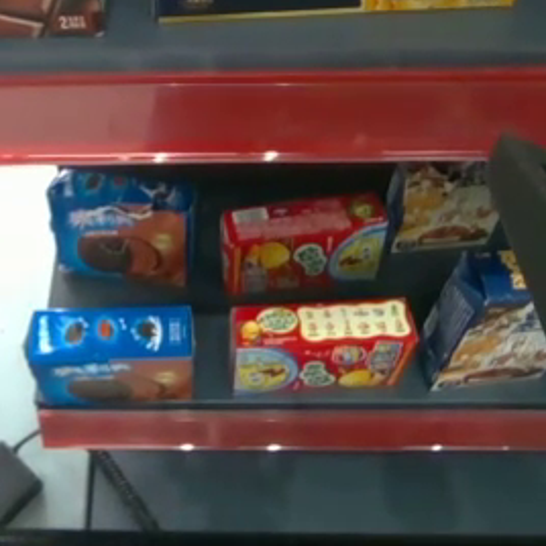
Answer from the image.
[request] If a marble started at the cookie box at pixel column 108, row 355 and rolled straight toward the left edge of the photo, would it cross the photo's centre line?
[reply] no
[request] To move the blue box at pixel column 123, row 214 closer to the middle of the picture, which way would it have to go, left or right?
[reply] right
